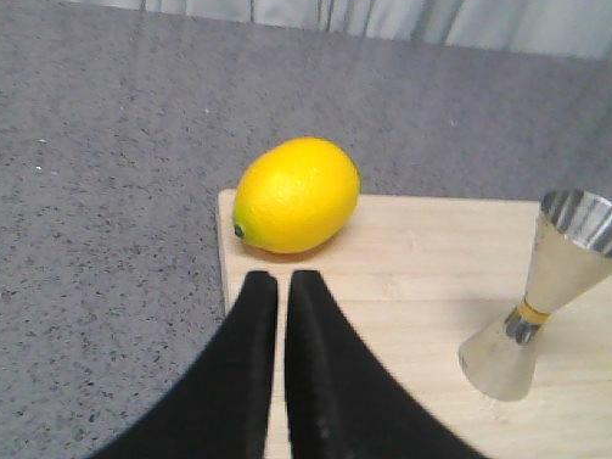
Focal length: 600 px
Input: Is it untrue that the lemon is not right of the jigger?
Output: No
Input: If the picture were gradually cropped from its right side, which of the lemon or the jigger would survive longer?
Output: The lemon
